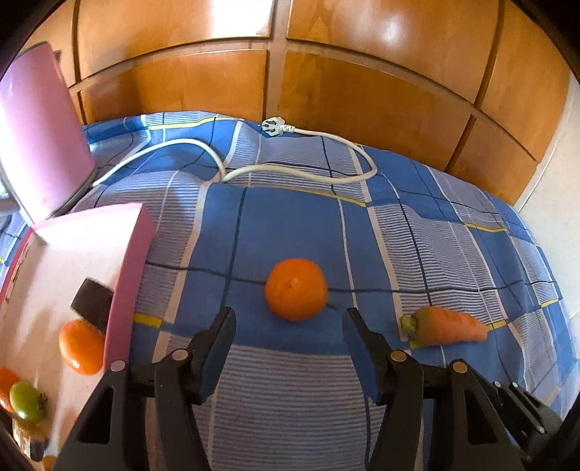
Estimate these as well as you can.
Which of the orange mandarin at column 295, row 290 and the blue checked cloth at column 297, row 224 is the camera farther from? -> blue checked cloth
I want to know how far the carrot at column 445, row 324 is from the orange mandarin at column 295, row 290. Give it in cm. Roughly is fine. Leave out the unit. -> 12
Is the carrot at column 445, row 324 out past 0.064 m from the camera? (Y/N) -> Y
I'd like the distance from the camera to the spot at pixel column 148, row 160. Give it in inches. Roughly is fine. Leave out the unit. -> 9
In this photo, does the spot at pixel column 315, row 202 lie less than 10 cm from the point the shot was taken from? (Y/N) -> N
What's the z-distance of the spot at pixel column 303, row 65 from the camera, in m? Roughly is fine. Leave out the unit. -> 0.24
